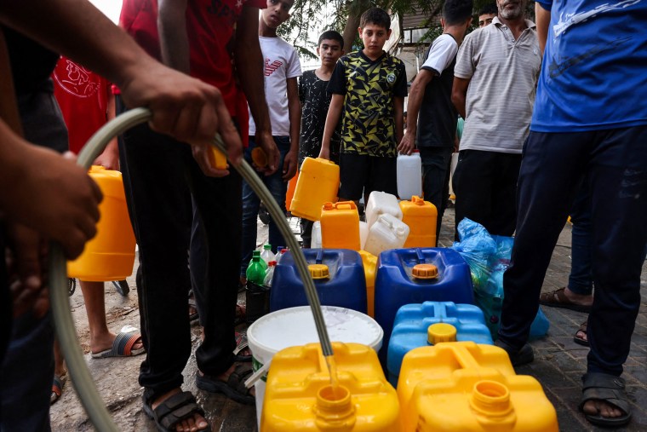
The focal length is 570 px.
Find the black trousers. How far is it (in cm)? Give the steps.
Pixel: (163, 256)
Edge pixels: (168, 138), (181, 381)
Size in the image = sqrt((181 - 168)**2 + (381 - 138)**2) = 243 px
Physical size ~ 66.4 cm
Distance from the camera = focal length * physical size / size in the image = 570 * 66.4 / 243 = 155.8 cm
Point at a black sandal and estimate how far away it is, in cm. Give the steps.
Pixel: (230, 385)
Edge pixels: (196, 380), (249, 388)
Size in the image = sqrt((249 - 196)**2 + (388 - 380)**2) = 54 px
Physical size ~ 16.0 cm
Distance from the camera = focal length * physical size / size in the image = 570 * 16.0 / 54 = 168.9 cm
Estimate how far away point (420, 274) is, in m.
1.727
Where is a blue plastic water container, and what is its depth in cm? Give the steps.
Pixel: (418, 282)
Edge pixels: (375, 302), (465, 262)
Size in the image = sqrt((465 - 375)**2 + (302 - 262)**2) = 98 px
Physical size ~ 29.5 cm
Distance from the camera = focal length * physical size / size in the image = 570 * 29.5 / 98 = 171.6 cm
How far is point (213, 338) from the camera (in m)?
1.709
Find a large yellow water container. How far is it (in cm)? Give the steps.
Pixel: (108, 235)
Edge pixels: (101, 281), (115, 171)
Size in the image = sqrt((115 - 101)**2 + (281 - 171)**2) = 111 px
Physical size ~ 36.3 cm
Distance from the camera = focal length * physical size / size in the image = 570 * 36.3 / 111 = 186.4 cm
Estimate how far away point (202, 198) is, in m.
1.614
